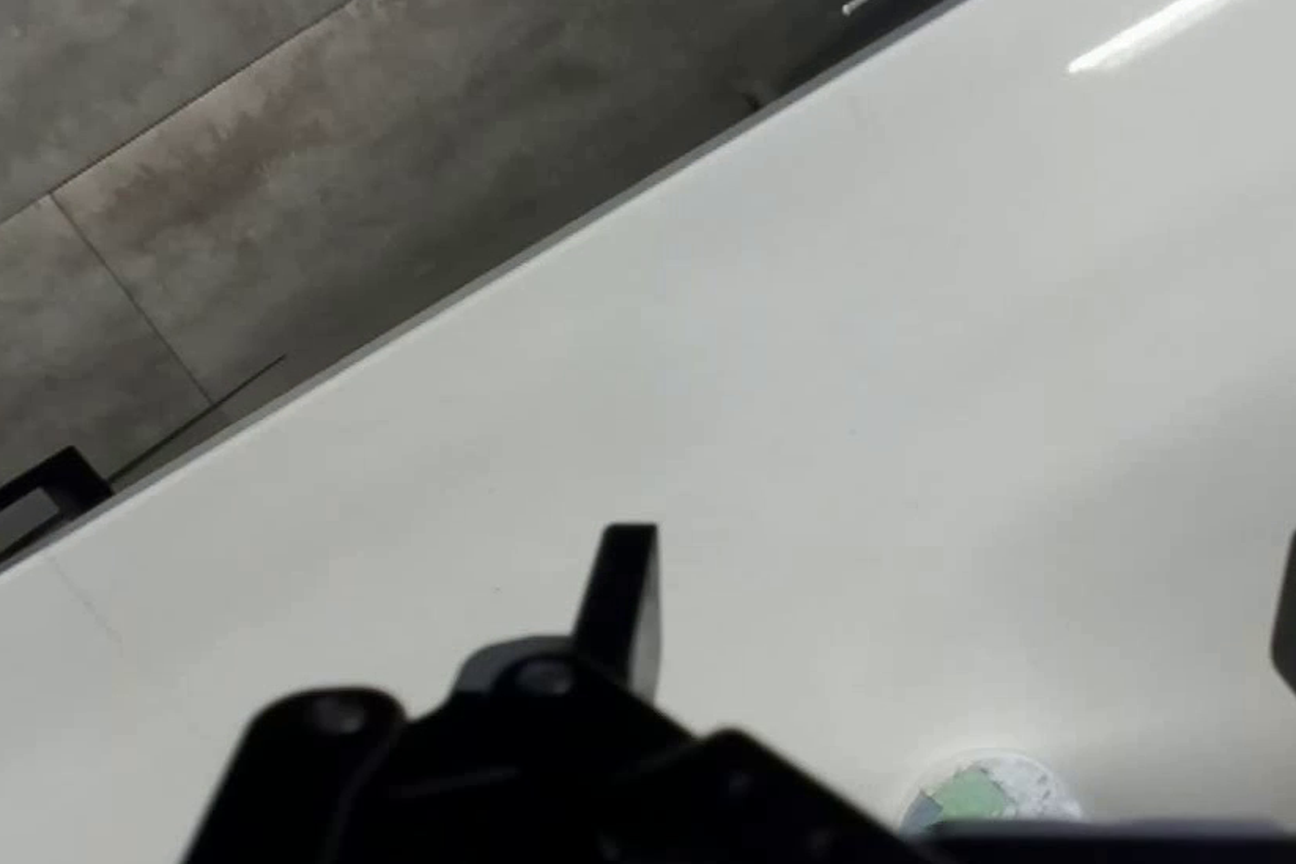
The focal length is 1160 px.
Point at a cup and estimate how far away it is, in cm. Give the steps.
Position in the image: (989, 789)
Endpoints: (914, 795), (1059, 781)
Size in the image = sqrt((1059 - 914)**2 + (795 - 781)**2) = 146 px
Actual size ~ 4.8 cm
Depth = focal length * actual size / size in the image = 1160 * 4.8 / 146 = 38.1 cm
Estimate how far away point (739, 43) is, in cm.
108.2
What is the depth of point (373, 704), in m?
0.110
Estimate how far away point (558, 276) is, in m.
0.321
